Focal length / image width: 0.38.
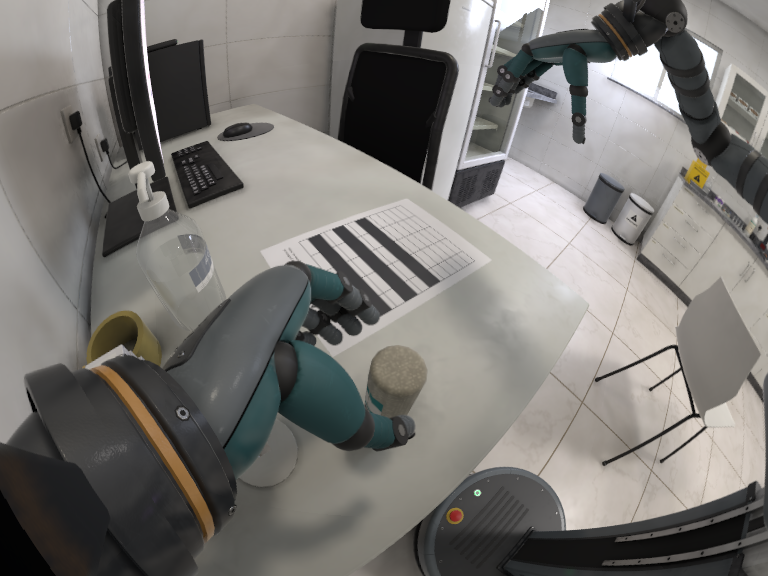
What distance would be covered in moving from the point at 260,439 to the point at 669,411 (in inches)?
79.47

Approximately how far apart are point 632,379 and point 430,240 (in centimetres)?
156.4

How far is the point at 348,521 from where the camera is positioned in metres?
0.195

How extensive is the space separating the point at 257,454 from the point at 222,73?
1590 mm

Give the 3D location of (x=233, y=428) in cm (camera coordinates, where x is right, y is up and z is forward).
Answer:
(-3.9, -3.7, 6.3)

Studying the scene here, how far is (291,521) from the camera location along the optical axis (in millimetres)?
187

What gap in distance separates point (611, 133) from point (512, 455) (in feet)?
9.881

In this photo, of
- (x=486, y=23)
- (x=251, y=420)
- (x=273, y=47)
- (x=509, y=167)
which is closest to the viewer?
(x=251, y=420)

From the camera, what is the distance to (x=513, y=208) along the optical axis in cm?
213.9

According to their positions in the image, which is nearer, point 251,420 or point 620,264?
point 251,420

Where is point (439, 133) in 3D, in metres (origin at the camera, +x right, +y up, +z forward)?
(0.145, 0.405, 0.682)

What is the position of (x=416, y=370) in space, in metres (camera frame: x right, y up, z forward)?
(0.023, -0.058, 0.198)

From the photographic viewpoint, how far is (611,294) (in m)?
1.582

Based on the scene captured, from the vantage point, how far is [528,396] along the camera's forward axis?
29.3 cm

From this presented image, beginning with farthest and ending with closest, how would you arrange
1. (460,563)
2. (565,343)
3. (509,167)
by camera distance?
1. (509,167)
2. (460,563)
3. (565,343)

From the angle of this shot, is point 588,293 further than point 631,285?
No

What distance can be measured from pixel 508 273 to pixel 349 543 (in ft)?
1.367

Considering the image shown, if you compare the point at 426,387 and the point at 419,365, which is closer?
the point at 419,365

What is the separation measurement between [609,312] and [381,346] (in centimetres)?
183.4

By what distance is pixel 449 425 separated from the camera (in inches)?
10.49

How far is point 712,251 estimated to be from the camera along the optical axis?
4.146 feet

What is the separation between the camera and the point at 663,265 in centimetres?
171.3

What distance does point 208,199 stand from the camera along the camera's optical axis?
0.488 metres
